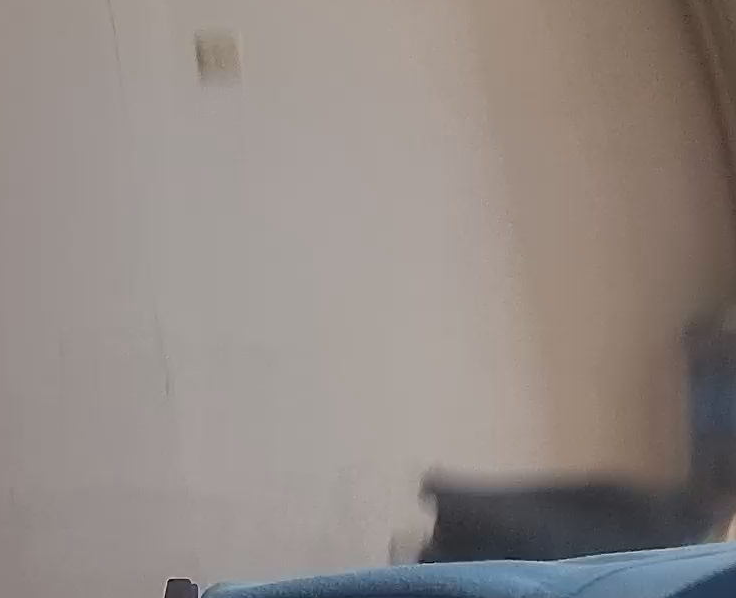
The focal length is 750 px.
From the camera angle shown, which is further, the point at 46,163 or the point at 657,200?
the point at 657,200

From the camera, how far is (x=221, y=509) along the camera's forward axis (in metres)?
1.412

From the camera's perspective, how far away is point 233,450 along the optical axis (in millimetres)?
1418

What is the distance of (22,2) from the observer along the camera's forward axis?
1.349 meters

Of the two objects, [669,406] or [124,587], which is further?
[669,406]

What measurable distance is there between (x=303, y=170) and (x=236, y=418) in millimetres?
500

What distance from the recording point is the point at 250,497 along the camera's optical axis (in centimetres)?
142.3

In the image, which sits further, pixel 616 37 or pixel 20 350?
pixel 616 37

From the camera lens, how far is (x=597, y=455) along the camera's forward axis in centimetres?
155.1

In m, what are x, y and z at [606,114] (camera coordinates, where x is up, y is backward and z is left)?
(0.408, -1.543, -0.528)

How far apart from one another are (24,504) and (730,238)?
164.9 cm

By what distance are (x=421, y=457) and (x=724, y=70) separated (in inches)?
42.32

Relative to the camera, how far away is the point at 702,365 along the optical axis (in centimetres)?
147.3

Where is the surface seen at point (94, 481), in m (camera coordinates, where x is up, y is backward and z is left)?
(-0.354, -1.366, 0.533)

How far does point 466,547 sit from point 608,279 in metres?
1.069

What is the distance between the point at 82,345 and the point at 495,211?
863 millimetres

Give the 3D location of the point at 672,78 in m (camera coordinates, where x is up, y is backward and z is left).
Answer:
(0.515, -1.563, -0.709)

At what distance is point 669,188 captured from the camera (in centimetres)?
156.6

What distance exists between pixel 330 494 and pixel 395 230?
53.6cm

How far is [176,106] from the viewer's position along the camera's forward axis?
1404 mm

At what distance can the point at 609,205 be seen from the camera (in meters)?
1.547
